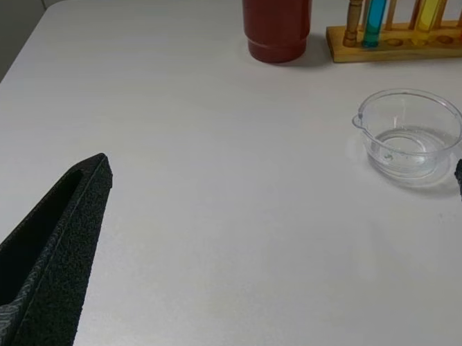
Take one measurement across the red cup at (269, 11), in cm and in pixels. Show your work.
True size: about 7.2 cm
Edges: (243, 11), (309, 11)
Apparent size = 309 - 243 = 66 px
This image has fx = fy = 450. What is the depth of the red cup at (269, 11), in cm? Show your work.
Depth = focal length * true size / apparent size = 450 * 7.2 / 66 = 49.1 cm
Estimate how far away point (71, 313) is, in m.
0.094
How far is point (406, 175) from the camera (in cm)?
38.4
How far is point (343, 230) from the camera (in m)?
0.347
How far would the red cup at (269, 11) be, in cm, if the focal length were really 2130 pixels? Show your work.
Depth = focal length * true size / apparent size = 2130 * 7.2 / 66 = 232.4 cm
